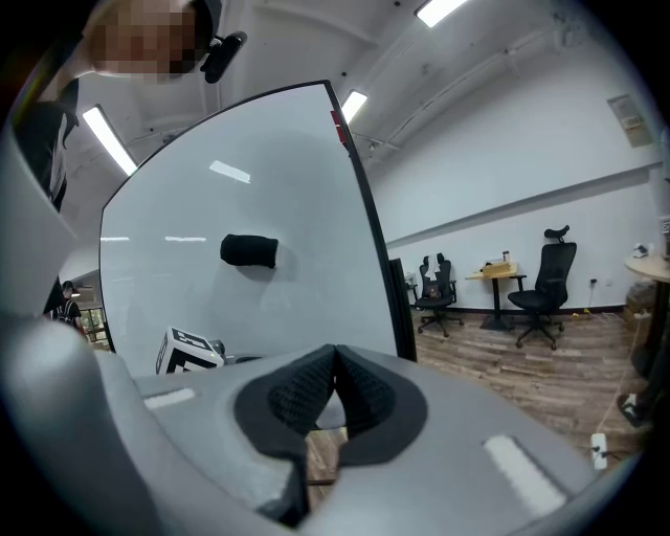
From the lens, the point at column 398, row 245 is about 2.995 m away.
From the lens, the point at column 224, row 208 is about 0.299 m away.
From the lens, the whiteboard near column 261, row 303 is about 0.298 m away.
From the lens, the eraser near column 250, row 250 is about 0.264 m away.
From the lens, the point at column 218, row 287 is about 0.296 m away.
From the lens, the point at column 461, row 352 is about 1.310 m away.
